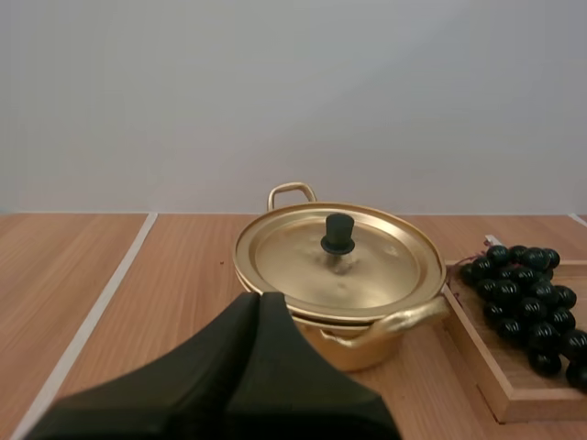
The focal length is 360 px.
The spot at <351, 108> appears at a camera distance of 17.3 inches.
Weighing the small black knob at <338, 235> against the spot at <330, 158> for camera distance, the nearer is the small black knob at <338, 235>.
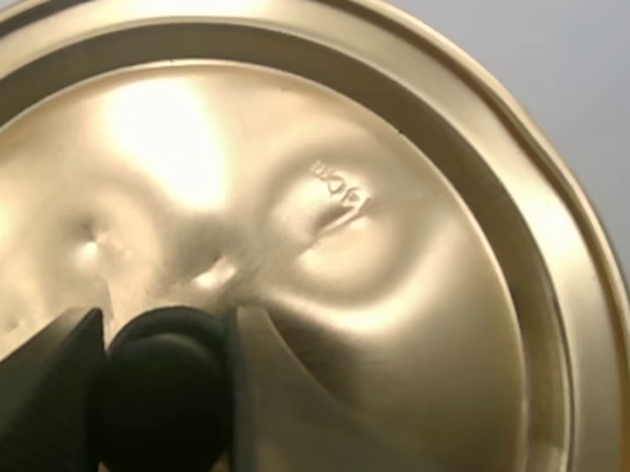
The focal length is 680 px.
The spot at <492, 26> appears at a camera distance of 15.2 inches.
Weighing the spot at <629, 52> against the spot at <174, 367> for camera distance, the nearer is the spot at <174, 367>.
